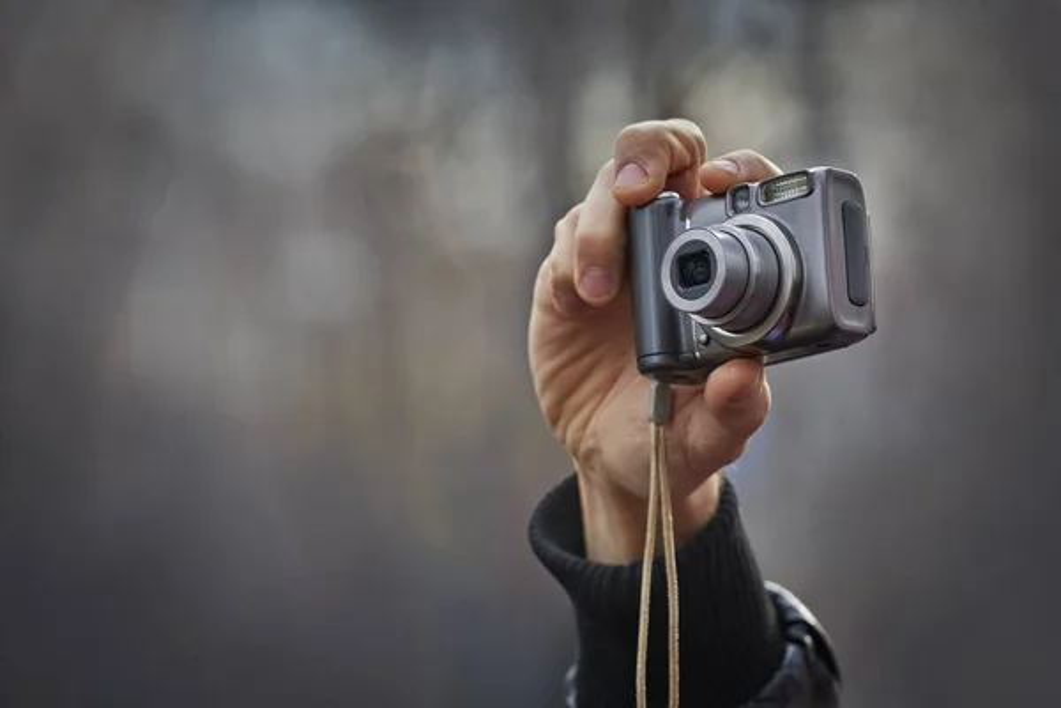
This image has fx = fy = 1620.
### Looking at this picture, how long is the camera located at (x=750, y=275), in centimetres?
~9.1 cm

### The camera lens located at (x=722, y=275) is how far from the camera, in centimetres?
~57.1 cm

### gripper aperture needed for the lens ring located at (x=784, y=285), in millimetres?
~45 mm

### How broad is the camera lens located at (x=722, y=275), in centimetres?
~4.2 cm

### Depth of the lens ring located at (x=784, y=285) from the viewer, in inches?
~23.3 in

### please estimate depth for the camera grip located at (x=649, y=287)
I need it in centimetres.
~65.1 cm

